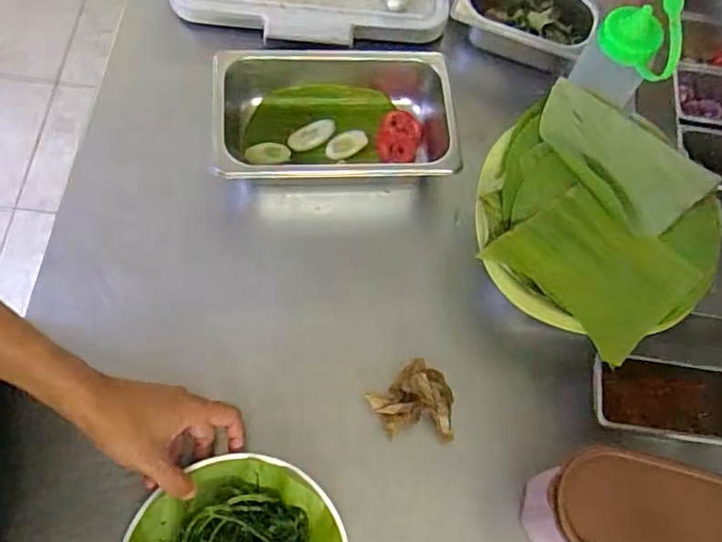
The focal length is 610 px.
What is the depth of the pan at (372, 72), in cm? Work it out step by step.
Opposite edges: (213, 116), (455, 116)
Real size ~ 27.5 cm
Apparent size = 455 - 213 = 242 px
Distance from the camera = focal length * real size / apparent size = 610 * 27.5 / 242 = 69.3 cm
